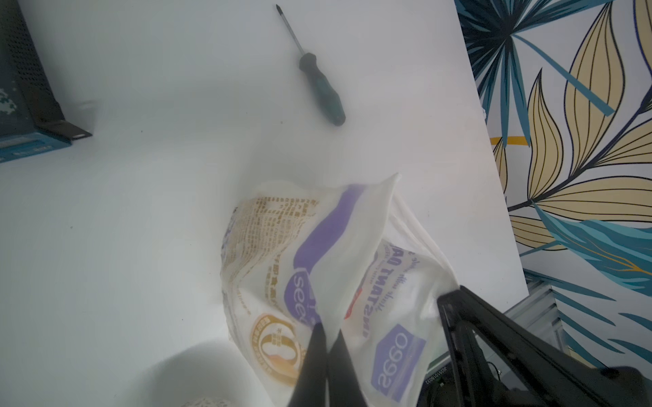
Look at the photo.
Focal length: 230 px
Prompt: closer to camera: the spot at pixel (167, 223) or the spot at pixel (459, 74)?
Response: The spot at pixel (167, 223).

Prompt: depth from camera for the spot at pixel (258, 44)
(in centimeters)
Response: It's roughly 31.9 cm from the lens.

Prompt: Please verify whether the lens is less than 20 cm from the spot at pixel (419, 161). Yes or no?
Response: No

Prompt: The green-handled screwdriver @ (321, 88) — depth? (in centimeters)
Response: That's 31.6 cm.

